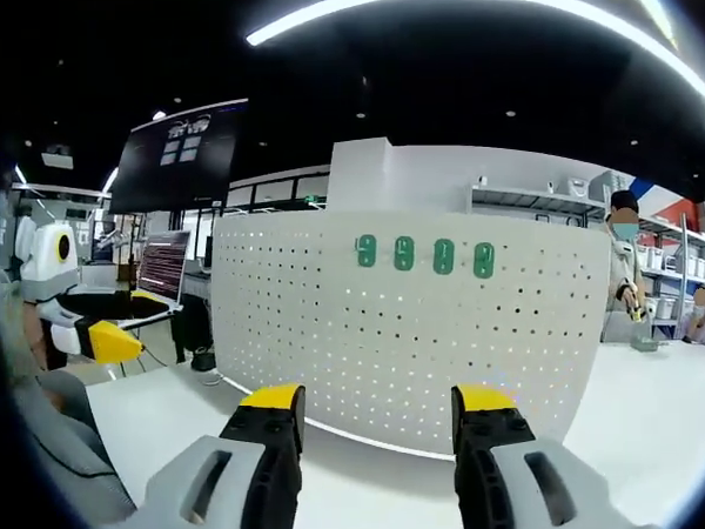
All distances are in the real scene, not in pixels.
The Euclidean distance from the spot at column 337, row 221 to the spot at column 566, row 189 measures 2996mm.
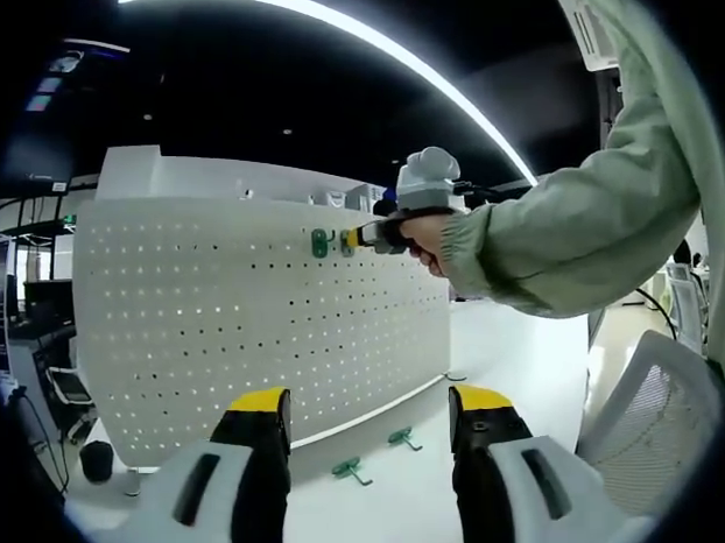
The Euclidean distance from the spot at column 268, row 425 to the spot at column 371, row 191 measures 3318mm.
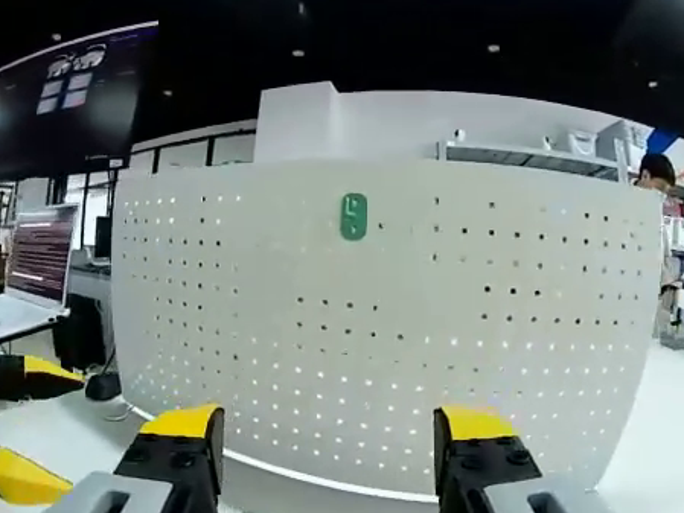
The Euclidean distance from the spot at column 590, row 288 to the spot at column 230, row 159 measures 4002mm.
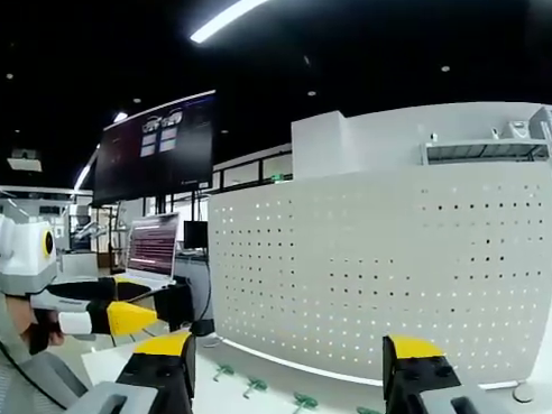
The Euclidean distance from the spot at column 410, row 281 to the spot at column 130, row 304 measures 363mm.
